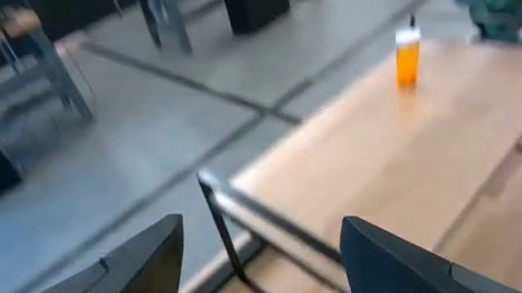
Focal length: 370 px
[request] What's the sideways correction so the jaws line up with the yellow bottle at (407, 38)?
[reply] To be in line with the yellow bottle at (407, 38), the fingertips should slide 18.3 cm to the right.
[request] Camera-to-yellow bottle at (407, 38) range?
[reply] The yellow bottle at (407, 38) has a depth from the camera of 41.1 cm.
[request] My camera shows the yellow bottle at (407, 38); should I move up or down in this frame to point straight at it?
[reply] To face the yellow bottle at (407, 38) head-on, the arm should shift in its camera frame up.
